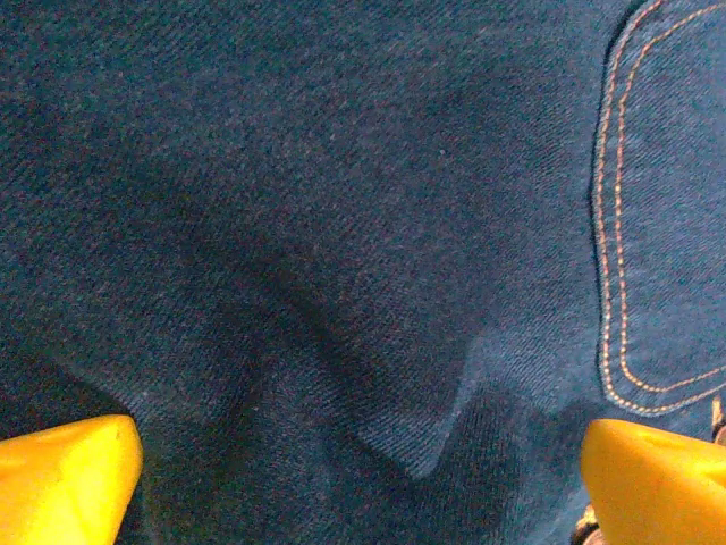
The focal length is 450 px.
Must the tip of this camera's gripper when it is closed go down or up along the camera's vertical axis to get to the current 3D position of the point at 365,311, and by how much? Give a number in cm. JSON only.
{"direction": "up", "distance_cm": 2.7}

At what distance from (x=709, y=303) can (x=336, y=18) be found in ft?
0.46

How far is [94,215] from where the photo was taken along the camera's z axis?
0.08 metres

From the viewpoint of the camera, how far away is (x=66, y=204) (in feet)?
0.27

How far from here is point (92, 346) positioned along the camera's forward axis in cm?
8.5

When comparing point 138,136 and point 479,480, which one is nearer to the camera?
point 138,136

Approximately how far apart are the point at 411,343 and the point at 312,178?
42mm

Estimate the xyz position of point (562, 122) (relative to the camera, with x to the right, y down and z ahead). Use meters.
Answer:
(0.051, -0.038, 0.109)

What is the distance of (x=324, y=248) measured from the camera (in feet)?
0.30

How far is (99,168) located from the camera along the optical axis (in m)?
0.08

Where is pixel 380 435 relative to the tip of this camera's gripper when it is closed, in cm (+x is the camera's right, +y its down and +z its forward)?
(0.5, 0.3, 1.0)

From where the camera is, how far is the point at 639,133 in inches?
4.67

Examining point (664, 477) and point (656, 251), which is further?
point (656, 251)

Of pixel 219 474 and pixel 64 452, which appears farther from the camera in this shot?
pixel 219 474

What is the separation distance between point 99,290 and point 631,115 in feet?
0.44

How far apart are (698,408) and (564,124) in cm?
11.2

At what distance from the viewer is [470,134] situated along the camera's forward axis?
4.08 inches

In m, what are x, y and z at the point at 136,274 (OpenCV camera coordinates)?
(-0.043, 0.000, 0.087)

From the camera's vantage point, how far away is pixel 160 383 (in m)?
0.09

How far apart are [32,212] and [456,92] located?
3.52 inches

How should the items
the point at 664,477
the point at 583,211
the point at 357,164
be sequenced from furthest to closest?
the point at 583,211 > the point at 357,164 > the point at 664,477

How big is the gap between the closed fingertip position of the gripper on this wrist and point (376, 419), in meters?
0.01

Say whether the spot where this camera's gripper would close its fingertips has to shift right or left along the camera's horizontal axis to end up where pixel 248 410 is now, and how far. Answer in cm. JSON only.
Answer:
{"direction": "left", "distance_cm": 2.4}

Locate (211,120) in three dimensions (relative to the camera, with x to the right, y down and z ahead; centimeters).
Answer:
(-2.8, -3.0, 8.5)

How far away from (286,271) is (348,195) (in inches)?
0.81

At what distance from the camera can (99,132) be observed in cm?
7.9

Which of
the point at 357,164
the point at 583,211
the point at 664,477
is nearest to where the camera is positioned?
the point at 664,477
